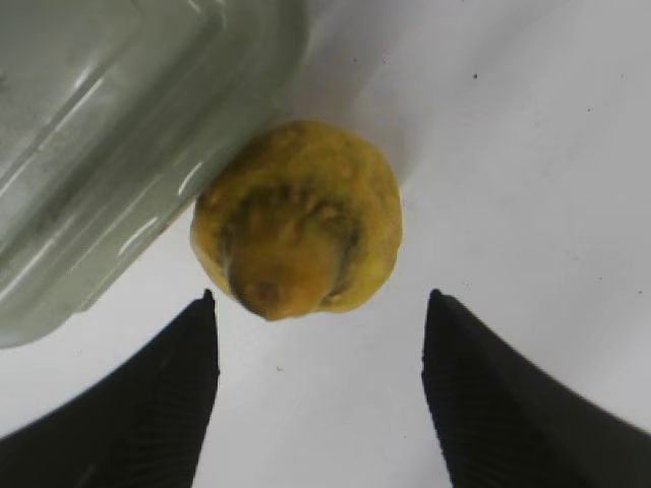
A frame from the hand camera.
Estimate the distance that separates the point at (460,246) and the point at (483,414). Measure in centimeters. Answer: 15.9 cm.
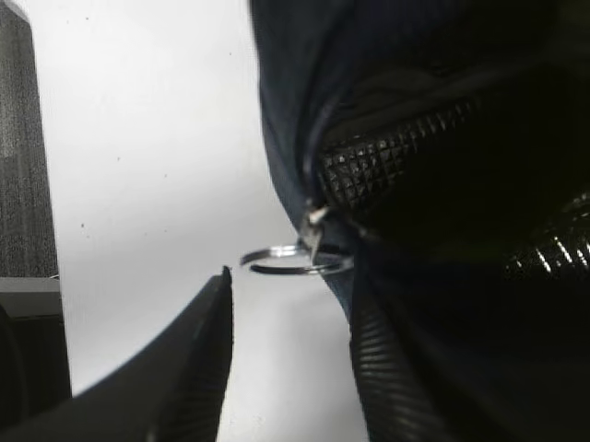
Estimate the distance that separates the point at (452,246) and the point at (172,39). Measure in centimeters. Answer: 17.8 cm.
